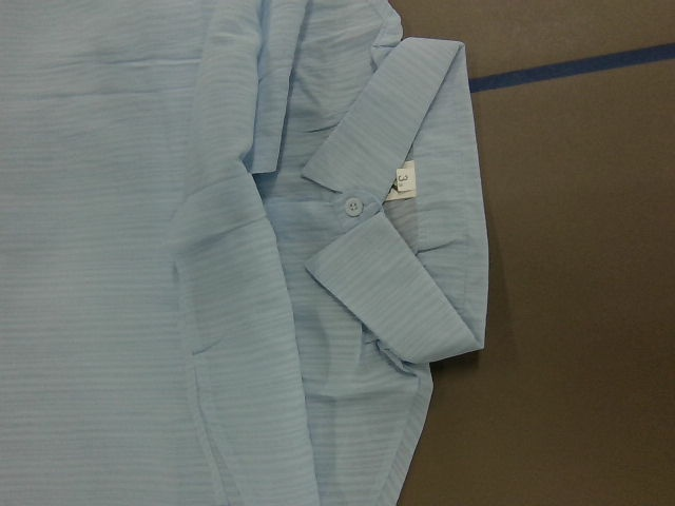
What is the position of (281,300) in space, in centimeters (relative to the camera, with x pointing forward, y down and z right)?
(32.7, 3.3, -3.9)

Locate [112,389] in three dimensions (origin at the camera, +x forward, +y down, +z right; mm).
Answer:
(347, 99, -161)

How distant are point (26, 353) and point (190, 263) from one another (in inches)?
6.05

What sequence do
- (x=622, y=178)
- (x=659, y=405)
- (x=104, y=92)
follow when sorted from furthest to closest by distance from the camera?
1. (x=104, y=92)
2. (x=622, y=178)
3. (x=659, y=405)

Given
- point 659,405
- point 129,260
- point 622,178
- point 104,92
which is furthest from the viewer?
point 104,92

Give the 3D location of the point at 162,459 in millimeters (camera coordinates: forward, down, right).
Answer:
(331, 141, -119)

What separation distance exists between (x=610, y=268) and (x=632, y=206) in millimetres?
39

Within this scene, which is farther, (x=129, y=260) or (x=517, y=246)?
(x=129, y=260)

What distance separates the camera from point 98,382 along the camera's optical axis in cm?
35.1

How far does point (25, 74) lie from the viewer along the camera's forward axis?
0.415 meters

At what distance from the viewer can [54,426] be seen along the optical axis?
1.168 feet

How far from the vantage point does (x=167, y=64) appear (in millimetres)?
381

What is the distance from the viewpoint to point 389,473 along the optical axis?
296mm

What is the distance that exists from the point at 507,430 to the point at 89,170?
0.355 metres

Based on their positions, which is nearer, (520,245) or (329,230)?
(520,245)

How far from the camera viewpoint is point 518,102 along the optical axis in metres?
0.313

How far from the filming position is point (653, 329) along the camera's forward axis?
0.276m

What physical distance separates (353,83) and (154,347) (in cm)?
23.4

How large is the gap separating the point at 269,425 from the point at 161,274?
0.440 ft

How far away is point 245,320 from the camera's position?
0.330 metres

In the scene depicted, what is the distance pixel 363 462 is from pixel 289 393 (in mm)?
62

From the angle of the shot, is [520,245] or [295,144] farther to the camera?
[295,144]

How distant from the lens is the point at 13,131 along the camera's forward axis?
0.408m
